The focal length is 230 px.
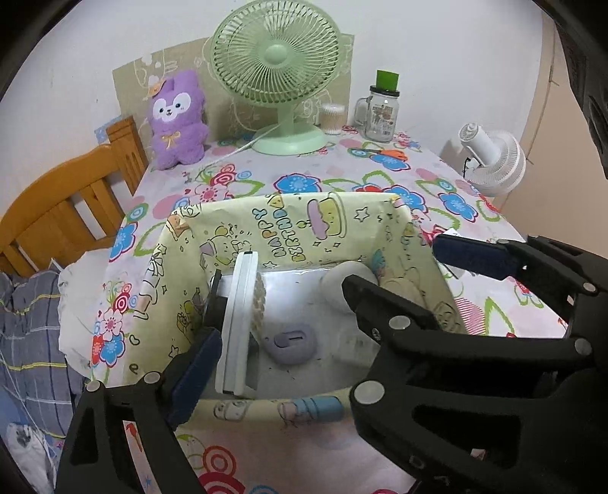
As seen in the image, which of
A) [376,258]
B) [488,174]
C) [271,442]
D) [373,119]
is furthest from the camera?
[488,174]

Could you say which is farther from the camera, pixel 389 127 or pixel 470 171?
pixel 470 171

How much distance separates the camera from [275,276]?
236 millimetres

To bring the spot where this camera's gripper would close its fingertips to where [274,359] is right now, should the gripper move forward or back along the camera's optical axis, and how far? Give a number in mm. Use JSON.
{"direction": "forward", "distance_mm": 54}

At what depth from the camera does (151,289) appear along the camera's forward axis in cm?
12.7

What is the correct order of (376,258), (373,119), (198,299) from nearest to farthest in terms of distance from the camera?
(198,299)
(376,258)
(373,119)

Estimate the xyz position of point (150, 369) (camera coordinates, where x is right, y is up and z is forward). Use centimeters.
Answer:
(-9.0, -6.0, 10.2)

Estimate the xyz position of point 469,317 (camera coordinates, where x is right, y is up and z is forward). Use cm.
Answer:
(18.6, -5.9, 21.4)

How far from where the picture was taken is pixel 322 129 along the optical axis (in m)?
0.516

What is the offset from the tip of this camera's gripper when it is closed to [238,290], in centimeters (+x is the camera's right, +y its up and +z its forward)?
(-5.3, 1.6, 4.6)

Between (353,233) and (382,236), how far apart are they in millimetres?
27

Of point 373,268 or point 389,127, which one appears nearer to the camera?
point 373,268

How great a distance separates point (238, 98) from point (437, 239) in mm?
391

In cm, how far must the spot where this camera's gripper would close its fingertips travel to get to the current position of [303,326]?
7.5

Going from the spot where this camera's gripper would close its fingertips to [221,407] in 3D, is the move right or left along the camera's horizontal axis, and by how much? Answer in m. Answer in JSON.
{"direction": "left", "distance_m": 0.037}

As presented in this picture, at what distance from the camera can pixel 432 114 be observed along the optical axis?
0.592 metres

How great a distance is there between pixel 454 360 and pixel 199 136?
0.529 meters

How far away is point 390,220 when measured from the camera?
0.188m

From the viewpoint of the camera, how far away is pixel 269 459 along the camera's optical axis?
0.137m

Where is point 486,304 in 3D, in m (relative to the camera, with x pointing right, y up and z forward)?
(0.223, -0.047, 0.224)

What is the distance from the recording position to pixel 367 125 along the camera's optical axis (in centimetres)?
47.7

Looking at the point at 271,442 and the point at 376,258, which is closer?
the point at 271,442

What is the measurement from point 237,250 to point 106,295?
0.208 meters

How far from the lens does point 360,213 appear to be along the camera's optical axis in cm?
19.1

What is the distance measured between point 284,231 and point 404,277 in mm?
105

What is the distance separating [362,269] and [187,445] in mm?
233

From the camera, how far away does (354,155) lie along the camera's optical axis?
1.424 feet
